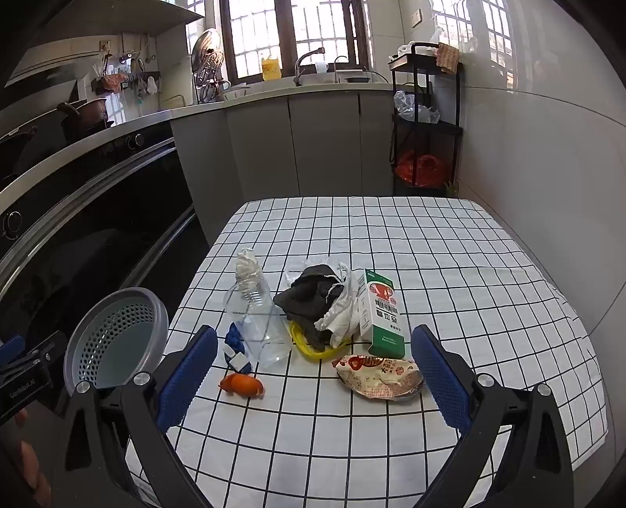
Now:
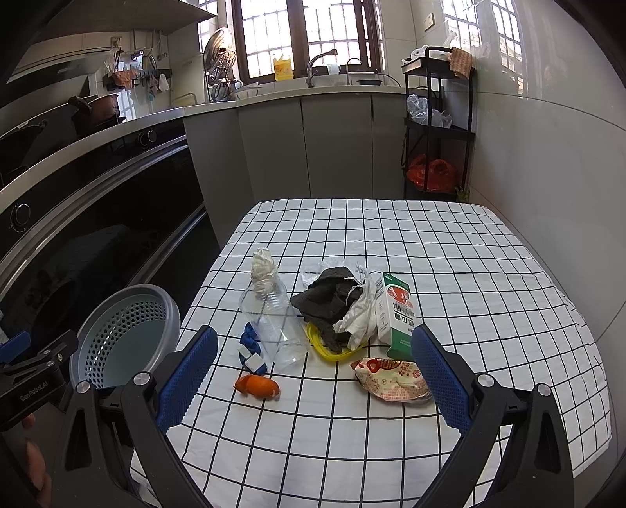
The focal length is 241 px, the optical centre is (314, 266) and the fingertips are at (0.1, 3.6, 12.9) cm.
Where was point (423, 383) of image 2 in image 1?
[406, 380]
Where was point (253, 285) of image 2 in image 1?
[237, 285]
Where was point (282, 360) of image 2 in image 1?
[266, 359]
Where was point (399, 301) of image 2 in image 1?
[382, 297]
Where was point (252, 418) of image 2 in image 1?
[237, 416]
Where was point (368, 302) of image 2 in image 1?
[349, 300]
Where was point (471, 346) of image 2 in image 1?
[457, 341]
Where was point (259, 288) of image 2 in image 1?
[243, 288]
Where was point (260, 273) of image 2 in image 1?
[244, 273]
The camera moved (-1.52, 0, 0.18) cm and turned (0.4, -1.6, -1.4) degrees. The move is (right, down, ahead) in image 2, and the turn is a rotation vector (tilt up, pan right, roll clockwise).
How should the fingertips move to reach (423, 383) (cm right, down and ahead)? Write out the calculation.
Match in image 1: (406, 380)
Lens distortion: too large to triangulate
Depth: about 21.5 cm
Right of the camera: about 11.6 cm
Down from the camera: about 12.4 cm
From the fingertips = (right, down, depth) - fingertips = (11.6, 12.4, 21.5) - (0.1, 3.6, 12.9) = (11.5, 8.8, 8.6) cm
If I closed now, would that point be between the fingertips? no
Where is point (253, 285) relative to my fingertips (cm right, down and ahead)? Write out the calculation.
Match in image 1: (237, 285)
Lens distortion: small
With the camera's turn undone = (237, 285) rotated by (-0.4, 1.6, 1.4) degrees = (244, 285)
Disparity in x = 244 - 253 = -9 px, too small to triangulate
Depth: about 36.6 cm
Right of the camera: about -9.5 cm
Down from the camera: about 2.9 cm
From the fingertips = (right, down, depth) - fingertips = (-9.5, 2.9, 36.6) - (0.1, 3.6, 12.9) = (-9.6, -0.7, 23.7) cm
If I closed now, would that point be between the fingertips? no
